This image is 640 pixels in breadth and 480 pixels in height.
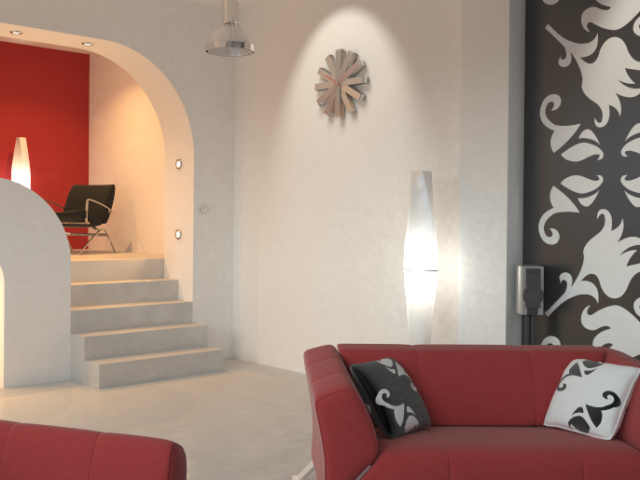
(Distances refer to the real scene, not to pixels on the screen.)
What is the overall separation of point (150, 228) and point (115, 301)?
188 cm

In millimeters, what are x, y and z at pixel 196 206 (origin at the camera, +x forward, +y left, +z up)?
(7997, 1205, 327)

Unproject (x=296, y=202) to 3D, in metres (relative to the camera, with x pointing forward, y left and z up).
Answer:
(7.66, 0.22, 0.35)

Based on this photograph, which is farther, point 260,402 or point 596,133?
point 260,402

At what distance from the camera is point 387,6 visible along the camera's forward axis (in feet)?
22.5

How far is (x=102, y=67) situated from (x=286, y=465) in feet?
22.6

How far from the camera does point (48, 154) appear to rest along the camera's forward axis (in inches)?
396

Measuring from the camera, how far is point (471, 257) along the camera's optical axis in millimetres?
6046

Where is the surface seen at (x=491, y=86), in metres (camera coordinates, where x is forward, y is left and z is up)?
(5.91, -1.21, 1.09)

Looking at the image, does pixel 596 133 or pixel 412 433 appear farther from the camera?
pixel 596 133

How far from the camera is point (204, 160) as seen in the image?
8056 millimetres

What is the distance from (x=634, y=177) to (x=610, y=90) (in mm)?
594

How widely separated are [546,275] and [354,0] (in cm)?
291

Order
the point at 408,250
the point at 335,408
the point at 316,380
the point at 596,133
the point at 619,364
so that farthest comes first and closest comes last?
the point at 408,250, the point at 596,133, the point at 619,364, the point at 316,380, the point at 335,408

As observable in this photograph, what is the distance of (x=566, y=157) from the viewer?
5.73 meters

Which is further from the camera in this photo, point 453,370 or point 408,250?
point 408,250

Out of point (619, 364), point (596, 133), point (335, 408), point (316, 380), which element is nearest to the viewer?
point (335, 408)

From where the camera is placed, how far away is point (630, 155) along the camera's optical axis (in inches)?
213

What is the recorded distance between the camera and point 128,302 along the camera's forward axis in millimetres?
7776

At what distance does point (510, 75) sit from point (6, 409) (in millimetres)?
4340

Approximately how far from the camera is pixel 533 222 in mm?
5915

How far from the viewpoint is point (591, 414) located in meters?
4.08

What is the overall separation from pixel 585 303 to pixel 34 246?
4.35 meters
